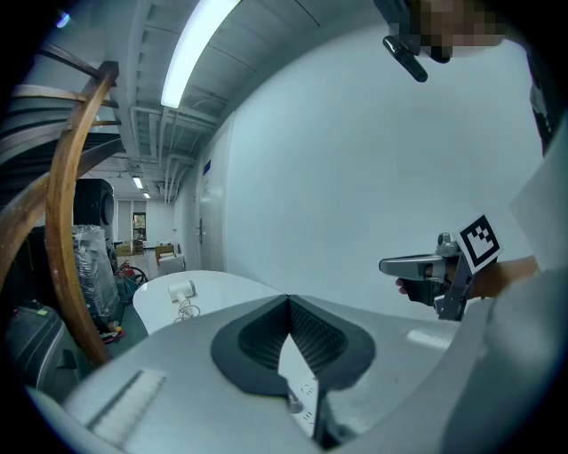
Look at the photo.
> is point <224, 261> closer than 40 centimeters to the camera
No.
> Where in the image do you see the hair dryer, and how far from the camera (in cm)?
<180, 290>, 45 centimeters
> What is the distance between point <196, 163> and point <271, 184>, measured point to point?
About 200 centimeters.
